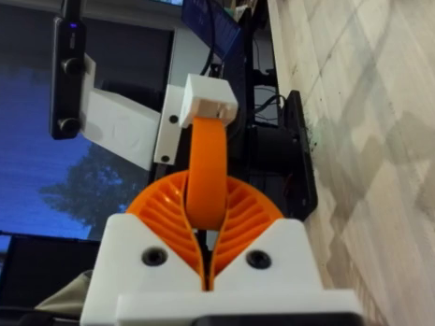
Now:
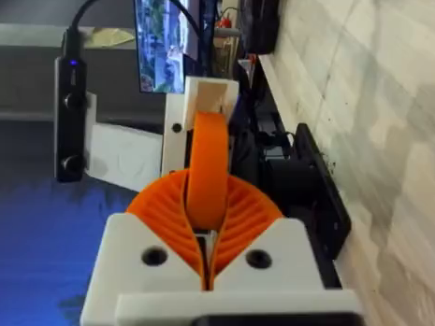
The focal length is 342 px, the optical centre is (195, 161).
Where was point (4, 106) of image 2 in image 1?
out of view
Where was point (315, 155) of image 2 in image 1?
[300, 129]
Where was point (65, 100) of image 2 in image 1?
[63, 64]
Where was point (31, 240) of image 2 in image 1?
[12, 135]
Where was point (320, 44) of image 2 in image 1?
[329, 15]
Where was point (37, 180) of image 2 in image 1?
[18, 73]
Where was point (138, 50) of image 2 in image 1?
out of view
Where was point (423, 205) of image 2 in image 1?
[377, 217]
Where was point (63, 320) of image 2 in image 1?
[44, 213]
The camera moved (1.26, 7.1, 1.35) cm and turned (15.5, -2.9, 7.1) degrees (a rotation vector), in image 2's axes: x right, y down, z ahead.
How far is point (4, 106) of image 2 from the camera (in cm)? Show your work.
In image 1: out of view, so can't triangulate
Estimated depth ≈ 329.3 cm
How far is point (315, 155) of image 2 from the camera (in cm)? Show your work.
In image 1: (300, 129)
Lens distortion: small
Without the rotation = (300, 129) rotated by (-15.5, 2.9, -7.1) degrees = (321, 208)
Disparity in y = 208 - 155 = 53 px
Pixels from centre = 208 - 161 = 47 px
Depth = (focal length × move down - pixels from centre × move ahead) / disparity = (342 × 7.1 - 47 × 1.35) / 53 = (2428.2 - 63.45) / 53 = 2364.75 / 53 = 44.6 cm
